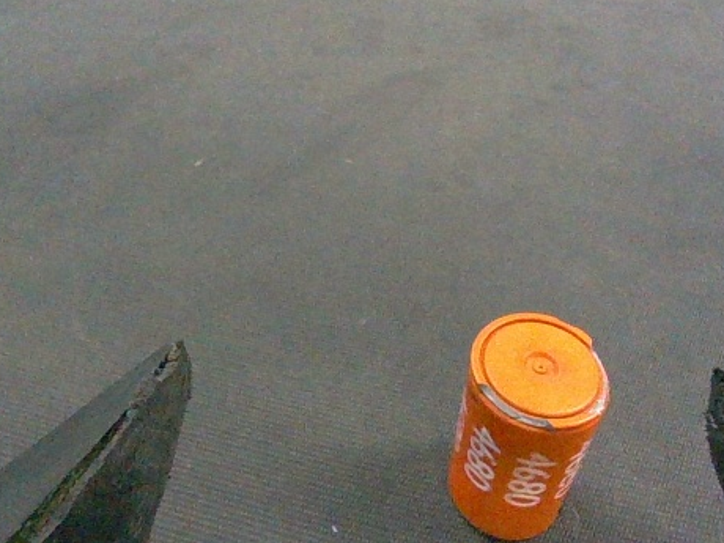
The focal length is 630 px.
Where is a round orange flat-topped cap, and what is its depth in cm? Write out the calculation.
Pixel: (537, 359)
Edge pixels: (480, 336), (599, 395)
Size in the image = √((599 − 480)² + (395 − 336)²) = 133 px
Physical size ≈ 4.1 cm
Distance = focal length × physical size / size in the image = 630 × 4.1 / 133 = 19.4 cm
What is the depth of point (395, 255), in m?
0.36
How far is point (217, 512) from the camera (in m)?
0.24
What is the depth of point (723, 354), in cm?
30.7
